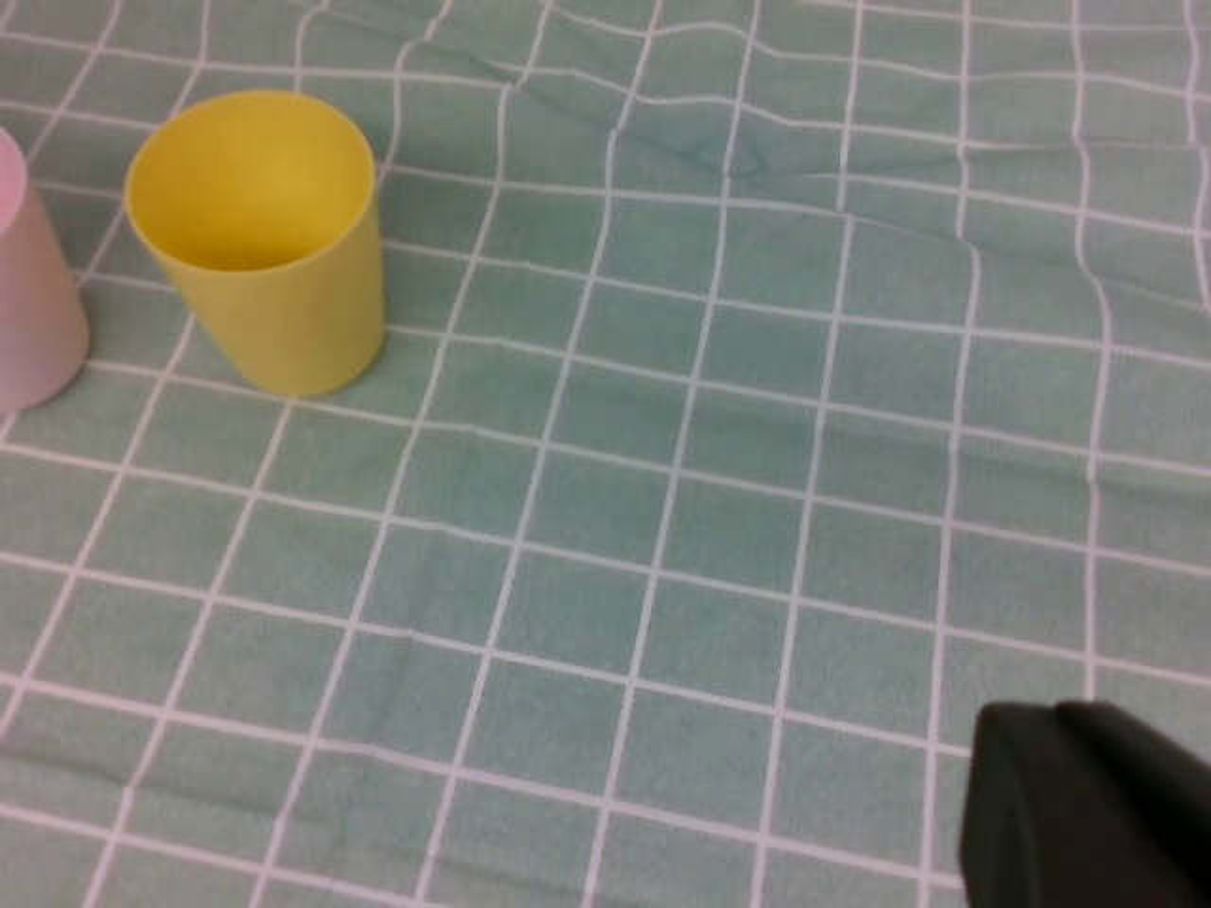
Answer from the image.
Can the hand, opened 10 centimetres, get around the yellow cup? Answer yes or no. Yes.
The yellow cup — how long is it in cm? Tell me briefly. Physically, the yellow cup is about 10.4 centimetres in length.
